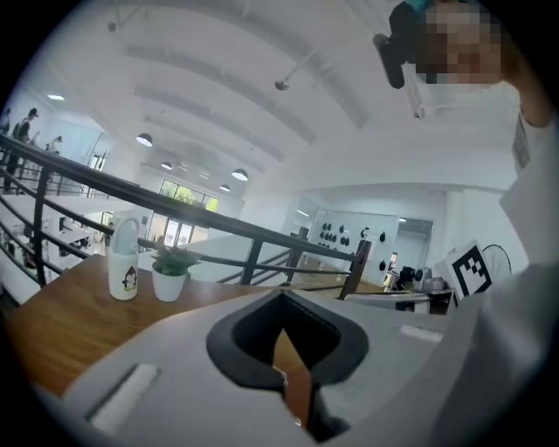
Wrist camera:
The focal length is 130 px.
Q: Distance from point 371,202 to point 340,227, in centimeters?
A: 146.2 centimeters
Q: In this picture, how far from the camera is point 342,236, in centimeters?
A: 394.5 centimeters
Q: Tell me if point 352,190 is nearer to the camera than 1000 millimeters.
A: no
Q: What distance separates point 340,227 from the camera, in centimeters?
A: 409.3 centimeters
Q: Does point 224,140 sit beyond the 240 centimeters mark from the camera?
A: yes
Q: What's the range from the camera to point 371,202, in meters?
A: 2.797 meters
